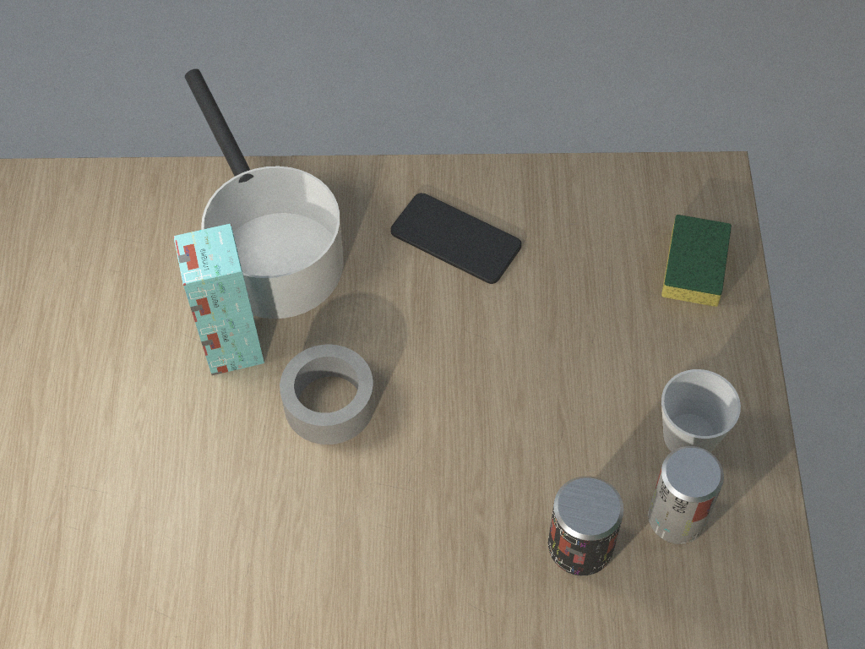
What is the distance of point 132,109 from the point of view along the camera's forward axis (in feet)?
8.852

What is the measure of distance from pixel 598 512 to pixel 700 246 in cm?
43.5

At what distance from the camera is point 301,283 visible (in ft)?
5.255

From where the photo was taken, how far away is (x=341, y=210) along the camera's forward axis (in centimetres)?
174.3

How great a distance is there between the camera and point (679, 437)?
4.889 feet

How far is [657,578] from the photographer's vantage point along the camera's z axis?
4.819ft

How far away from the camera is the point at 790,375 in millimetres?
2349

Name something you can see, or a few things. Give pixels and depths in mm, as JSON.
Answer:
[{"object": "sponge", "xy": [697, 260], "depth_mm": 1654}, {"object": "cup", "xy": [698, 410], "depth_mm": 1564}]

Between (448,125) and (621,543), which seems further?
(448,125)

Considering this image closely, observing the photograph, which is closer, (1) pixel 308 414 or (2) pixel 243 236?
(1) pixel 308 414

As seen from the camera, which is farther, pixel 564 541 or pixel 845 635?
pixel 845 635

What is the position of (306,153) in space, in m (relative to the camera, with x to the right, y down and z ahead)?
(-0.252, -0.341, 2.631)

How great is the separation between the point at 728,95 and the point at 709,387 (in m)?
1.316

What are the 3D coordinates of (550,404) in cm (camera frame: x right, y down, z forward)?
(14.2, 9.6, 158.6)

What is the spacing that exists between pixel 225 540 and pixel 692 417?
0.566m

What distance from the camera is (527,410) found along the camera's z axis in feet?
5.192

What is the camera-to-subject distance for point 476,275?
1680mm

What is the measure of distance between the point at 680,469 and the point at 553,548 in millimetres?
166
